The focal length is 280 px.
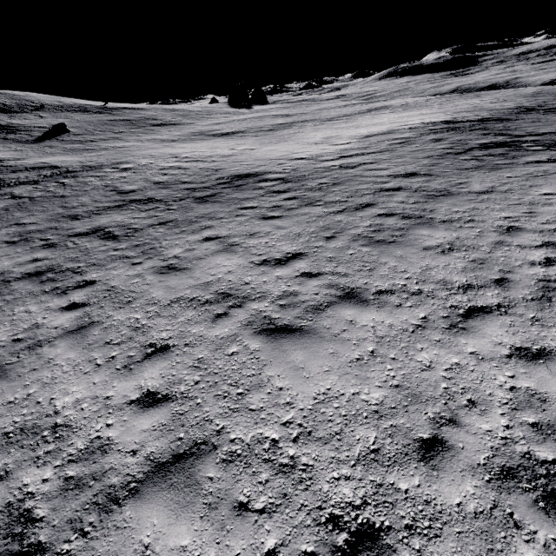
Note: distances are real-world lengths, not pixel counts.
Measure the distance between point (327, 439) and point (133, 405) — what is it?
9.72 ft

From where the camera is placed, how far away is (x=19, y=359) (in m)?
5.50

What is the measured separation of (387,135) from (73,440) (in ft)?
79.1

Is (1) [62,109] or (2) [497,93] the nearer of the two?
(2) [497,93]

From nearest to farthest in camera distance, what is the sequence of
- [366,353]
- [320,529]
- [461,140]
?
1. [320,529]
2. [366,353]
3. [461,140]

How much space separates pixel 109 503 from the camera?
3.25 metres

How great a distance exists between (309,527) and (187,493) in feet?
4.71

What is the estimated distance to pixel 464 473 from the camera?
10.1 feet

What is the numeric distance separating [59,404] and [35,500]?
1.42m

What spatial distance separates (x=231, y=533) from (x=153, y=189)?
1562 centimetres

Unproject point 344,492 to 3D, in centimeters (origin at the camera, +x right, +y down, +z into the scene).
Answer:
(73, 235, 306)

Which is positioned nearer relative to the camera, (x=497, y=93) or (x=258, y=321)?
(x=258, y=321)

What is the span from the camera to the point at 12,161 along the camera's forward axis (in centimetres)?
2383

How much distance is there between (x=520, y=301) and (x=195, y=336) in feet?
20.2

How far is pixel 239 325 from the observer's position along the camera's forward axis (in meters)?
5.52

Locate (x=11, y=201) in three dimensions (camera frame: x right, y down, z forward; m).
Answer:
(-14.54, -4.15, 15.18)

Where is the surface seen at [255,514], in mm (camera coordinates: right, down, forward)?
(-238, 2545, 2988)

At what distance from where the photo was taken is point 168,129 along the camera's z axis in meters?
38.5

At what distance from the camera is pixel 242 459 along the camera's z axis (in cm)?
346

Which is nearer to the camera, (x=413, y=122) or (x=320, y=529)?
(x=320, y=529)

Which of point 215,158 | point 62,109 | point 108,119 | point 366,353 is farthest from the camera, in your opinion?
point 62,109

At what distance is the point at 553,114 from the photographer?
2259cm

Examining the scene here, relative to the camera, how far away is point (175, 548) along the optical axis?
2.84 meters
